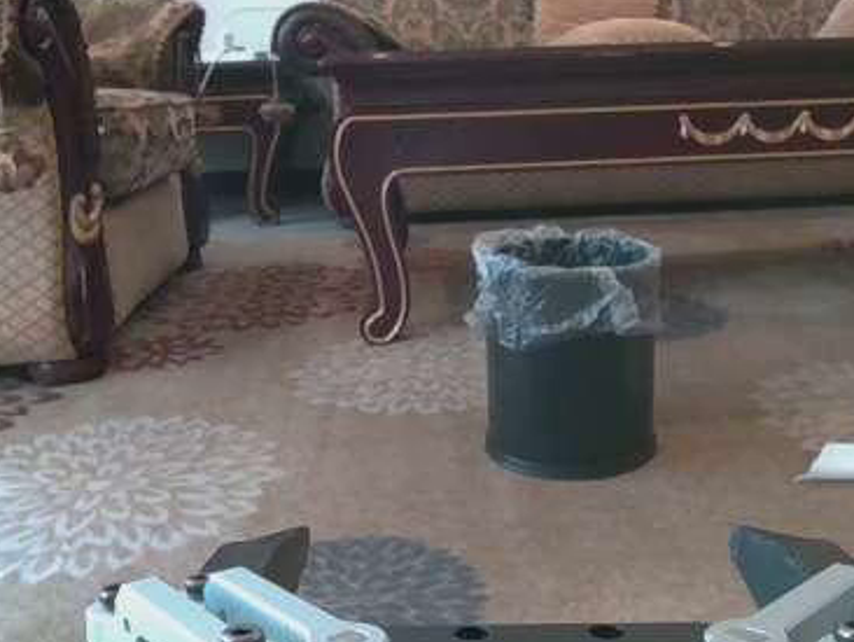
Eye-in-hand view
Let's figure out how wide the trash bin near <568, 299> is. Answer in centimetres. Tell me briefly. Close to 19.9 cm.
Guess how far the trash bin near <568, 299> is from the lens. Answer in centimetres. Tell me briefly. Maybe 107.1 cm.
